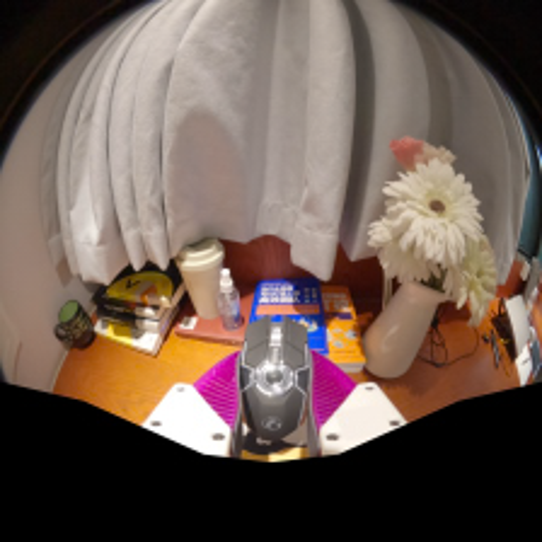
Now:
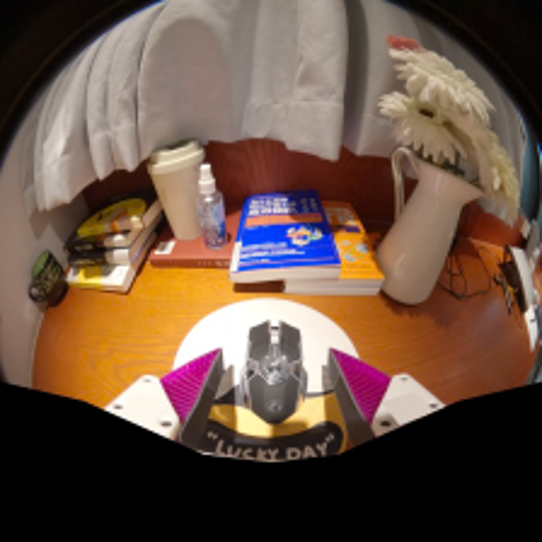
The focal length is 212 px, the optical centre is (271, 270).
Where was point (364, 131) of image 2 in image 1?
[358, 240]
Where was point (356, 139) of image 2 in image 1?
[352, 247]
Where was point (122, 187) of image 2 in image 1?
hidden
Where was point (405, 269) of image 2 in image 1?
[383, 355]
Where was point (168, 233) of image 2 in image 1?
[190, 309]
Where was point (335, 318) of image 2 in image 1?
hidden
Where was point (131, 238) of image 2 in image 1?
[160, 313]
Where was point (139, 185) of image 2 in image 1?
hidden
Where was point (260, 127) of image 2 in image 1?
[271, 225]
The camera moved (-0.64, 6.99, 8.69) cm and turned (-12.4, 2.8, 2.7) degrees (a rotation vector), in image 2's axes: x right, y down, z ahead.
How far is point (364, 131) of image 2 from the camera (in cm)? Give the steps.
Match in image 1: (358, 240)
Lens distortion: too large to triangulate
Depth by eye ≈ 22.9 cm
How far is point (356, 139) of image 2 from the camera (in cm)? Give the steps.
Match in image 1: (352, 247)
Lens distortion: too large to triangulate
Depth by eye ≈ 24.7 cm
